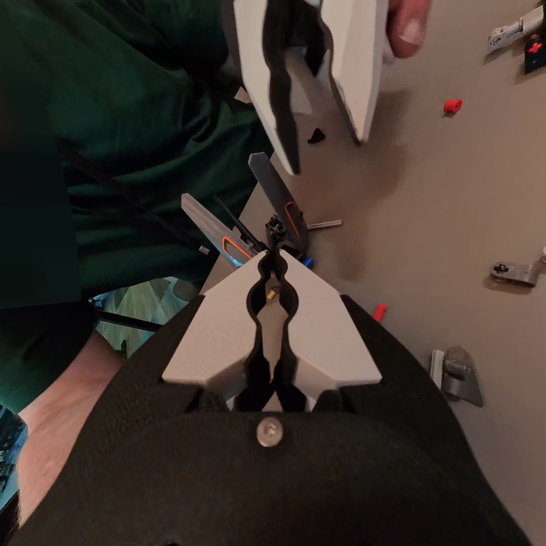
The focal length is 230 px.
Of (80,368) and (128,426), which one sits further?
(80,368)

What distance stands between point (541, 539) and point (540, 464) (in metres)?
0.02

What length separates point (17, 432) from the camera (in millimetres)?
2955

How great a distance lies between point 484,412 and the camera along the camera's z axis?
9.7cm

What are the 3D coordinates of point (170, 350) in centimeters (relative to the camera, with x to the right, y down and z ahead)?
(-3.2, 2.4, 7.1)

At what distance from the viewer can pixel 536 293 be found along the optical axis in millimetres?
100

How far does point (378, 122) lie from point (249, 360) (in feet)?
0.78

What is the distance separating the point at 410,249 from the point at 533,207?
5.5 cm

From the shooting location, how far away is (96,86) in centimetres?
25.2

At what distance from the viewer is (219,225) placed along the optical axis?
0.616 feet

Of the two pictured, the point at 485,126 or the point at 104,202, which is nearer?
the point at 485,126

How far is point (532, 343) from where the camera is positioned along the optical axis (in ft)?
0.31

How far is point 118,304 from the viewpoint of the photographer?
3.67 metres

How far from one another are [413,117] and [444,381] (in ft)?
0.64

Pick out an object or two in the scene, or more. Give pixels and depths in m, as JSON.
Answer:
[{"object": "lego rotor assembly", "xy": [276, 229], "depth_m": 0.167}]

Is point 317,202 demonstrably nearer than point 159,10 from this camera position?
Yes

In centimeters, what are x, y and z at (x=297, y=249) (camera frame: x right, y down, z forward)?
(2.0, -1.9, 18.8)

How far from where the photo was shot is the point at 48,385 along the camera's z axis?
0.809 ft
